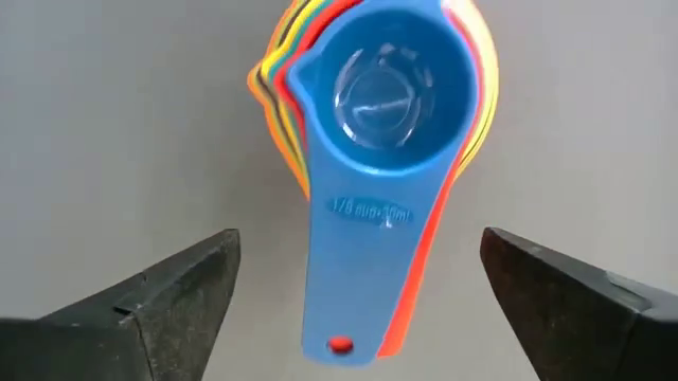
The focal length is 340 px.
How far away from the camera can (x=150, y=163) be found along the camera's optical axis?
17.8 centimetres

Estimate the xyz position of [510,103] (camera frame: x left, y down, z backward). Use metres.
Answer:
(-0.096, -0.048, -0.190)

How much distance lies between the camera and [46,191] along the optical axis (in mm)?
176

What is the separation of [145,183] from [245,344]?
0.105m

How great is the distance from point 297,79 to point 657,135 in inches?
8.76

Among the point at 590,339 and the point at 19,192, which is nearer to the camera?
the point at 590,339

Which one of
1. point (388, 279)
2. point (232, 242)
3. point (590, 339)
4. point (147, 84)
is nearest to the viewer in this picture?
point (590, 339)

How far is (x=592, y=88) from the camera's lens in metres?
0.193

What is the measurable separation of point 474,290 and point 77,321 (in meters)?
0.197

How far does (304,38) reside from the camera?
0.103 meters

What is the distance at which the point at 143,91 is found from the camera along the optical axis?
173mm

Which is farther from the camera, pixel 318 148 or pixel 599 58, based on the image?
pixel 599 58

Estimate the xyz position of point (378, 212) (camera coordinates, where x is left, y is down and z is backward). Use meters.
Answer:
(-0.013, 0.007, -0.113)

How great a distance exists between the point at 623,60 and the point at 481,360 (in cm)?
19.3

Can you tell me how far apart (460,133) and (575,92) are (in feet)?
0.441

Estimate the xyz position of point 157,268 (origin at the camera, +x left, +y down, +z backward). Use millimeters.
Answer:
(41, 18, -77)

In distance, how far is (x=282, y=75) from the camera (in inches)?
4.15

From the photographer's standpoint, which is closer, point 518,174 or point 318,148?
point 318,148

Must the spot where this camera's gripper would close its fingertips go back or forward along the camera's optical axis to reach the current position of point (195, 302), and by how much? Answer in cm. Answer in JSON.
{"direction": "back", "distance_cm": 3.0}

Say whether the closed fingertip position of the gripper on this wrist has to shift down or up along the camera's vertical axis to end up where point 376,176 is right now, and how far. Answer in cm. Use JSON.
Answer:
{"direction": "up", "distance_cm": 2.3}

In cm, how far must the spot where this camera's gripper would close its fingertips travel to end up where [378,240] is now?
0.9

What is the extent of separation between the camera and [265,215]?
188 millimetres

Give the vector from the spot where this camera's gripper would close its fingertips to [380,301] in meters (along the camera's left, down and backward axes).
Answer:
(-0.006, 0.024, -0.022)

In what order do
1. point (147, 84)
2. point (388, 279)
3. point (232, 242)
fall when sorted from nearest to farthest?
point (232, 242) → point (388, 279) → point (147, 84)

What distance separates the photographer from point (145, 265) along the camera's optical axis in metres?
0.186

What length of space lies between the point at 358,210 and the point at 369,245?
0.014 metres

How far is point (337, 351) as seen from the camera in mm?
145
